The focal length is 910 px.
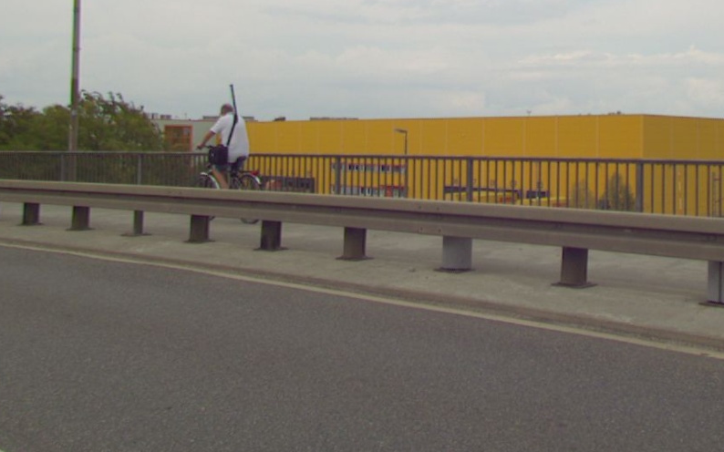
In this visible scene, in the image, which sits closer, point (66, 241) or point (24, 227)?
point (66, 241)

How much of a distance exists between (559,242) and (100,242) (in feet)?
16.5

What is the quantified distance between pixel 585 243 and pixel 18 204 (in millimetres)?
10007

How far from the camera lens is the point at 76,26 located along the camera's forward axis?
60.9 ft

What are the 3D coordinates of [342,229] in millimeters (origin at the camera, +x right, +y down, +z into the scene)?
(-198, 22, 10743)

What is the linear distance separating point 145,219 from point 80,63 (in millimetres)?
7754

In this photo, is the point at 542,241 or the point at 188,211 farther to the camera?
the point at 188,211

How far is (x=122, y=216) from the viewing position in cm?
1269

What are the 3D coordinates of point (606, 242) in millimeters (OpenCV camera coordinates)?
(2486, 171, 9047)

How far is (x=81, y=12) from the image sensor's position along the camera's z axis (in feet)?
61.2

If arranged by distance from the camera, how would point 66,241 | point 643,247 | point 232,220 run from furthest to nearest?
point 232,220
point 66,241
point 643,247

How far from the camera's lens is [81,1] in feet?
61.3

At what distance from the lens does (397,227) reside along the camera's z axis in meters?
10.7

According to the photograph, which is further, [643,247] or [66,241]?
[66,241]

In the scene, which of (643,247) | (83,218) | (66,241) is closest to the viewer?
(643,247)

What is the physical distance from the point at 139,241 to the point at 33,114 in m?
47.9

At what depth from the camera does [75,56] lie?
18607 mm

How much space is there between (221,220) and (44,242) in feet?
6.74

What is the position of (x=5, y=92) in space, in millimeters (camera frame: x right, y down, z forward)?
(-20109, -7590, 54378)

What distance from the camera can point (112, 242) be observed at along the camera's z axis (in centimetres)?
1058

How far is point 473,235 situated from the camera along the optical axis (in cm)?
986

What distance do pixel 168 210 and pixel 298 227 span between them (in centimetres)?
338

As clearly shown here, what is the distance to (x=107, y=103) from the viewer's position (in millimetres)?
59552
